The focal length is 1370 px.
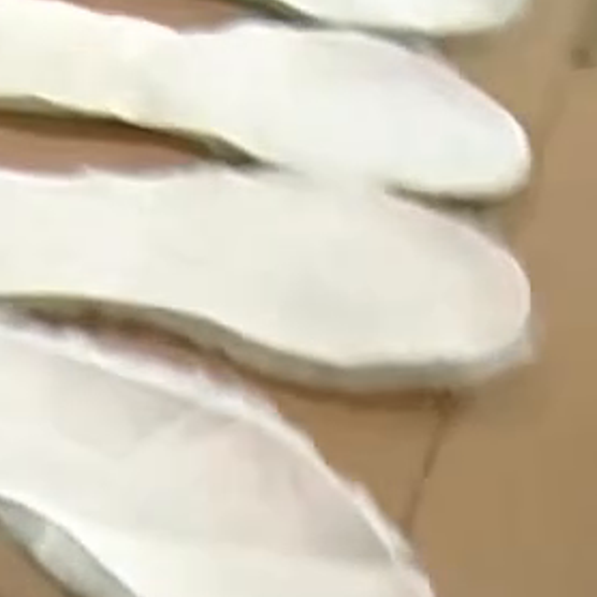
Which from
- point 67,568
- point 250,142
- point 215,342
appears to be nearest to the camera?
point 67,568

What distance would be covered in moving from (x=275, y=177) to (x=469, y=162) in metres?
0.09

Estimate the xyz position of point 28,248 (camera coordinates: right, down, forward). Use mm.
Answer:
(-118, -22, 593)

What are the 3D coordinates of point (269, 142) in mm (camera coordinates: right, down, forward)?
(-14, -73, 644)

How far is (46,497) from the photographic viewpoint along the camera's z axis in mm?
528

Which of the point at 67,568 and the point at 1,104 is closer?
the point at 67,568

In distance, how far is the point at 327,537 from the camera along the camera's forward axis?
0.54m

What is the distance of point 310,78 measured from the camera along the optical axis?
674mm

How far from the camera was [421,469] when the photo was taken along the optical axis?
579 millimetres

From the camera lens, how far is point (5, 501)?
528 mm

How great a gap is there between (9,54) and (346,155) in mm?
171

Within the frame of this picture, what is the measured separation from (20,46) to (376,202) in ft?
0.63

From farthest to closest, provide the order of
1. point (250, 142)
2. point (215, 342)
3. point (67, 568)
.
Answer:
point (250, 142) → point (215, 342) → point (67, 568)

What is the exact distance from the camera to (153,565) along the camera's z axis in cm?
51.7

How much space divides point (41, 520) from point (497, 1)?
0.37m

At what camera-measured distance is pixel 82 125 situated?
25.49 inches

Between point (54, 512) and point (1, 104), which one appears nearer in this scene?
point (54, 512)

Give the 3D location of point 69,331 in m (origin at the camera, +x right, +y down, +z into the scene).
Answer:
(-0.097, 0.014, 0.577)

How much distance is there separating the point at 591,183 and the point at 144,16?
236 millimetres

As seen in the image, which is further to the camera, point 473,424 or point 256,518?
point 473,424

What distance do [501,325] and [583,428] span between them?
5.9 centimetres

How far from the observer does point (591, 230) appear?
652 millimetres

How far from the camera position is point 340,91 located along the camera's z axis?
672mm
